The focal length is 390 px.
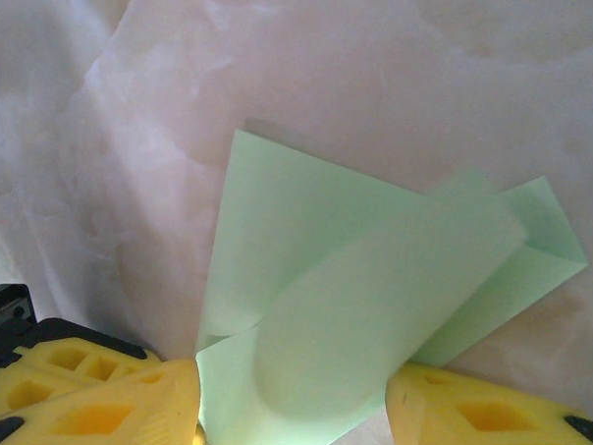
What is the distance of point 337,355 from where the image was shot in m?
0.093

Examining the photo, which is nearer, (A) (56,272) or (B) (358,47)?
(B) (358,47)

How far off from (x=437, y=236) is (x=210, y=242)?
67 millimetres

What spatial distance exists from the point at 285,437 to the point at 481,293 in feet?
0.224

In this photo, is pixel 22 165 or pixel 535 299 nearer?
pixel 535 299

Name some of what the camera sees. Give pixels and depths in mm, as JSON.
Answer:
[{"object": "paper", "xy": [372, 287], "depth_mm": 86}]

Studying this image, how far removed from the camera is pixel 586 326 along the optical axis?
0.069 meters

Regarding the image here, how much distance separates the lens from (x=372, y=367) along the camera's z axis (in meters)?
0.090

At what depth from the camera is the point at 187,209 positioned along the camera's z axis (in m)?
0.120

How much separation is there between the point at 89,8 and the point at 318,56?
0.295 feet

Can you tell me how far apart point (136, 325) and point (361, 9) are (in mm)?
130

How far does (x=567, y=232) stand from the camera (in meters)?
0.068

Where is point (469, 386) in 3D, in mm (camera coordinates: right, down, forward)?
(34, 32, 74)

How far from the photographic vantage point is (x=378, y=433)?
96mm

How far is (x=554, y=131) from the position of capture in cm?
6.7

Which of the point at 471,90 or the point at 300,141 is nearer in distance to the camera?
the point at 471,90

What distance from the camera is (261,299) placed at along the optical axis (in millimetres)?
107

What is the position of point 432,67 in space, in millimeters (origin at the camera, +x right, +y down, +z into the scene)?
(26, -30, 75)
